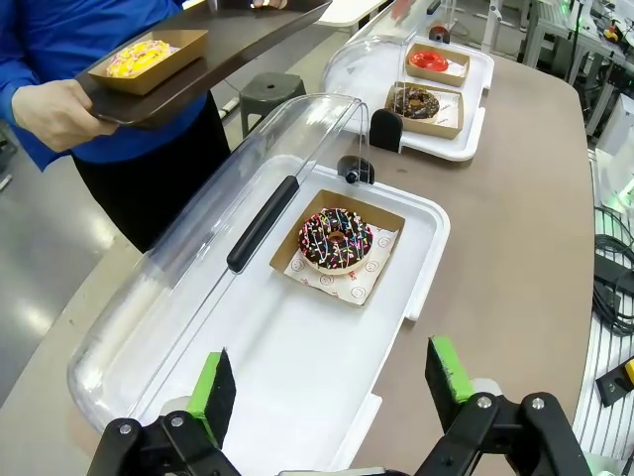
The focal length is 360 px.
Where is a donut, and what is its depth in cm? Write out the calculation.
Pixel: (335, 238)
Endpoints: (298, 241), (371, 241)
Apparent span = 371 − 298 = 73 px
Physical span ≈ 9.2 cm
Depth = focal length × physical span ÷ apparent span = 360 × 9.2 ÷ 73 = 45.4 cm
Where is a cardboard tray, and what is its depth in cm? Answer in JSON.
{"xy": [446, 78], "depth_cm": 68.6}
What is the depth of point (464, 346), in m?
0.402
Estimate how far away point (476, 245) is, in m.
0.480
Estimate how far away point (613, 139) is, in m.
1.284
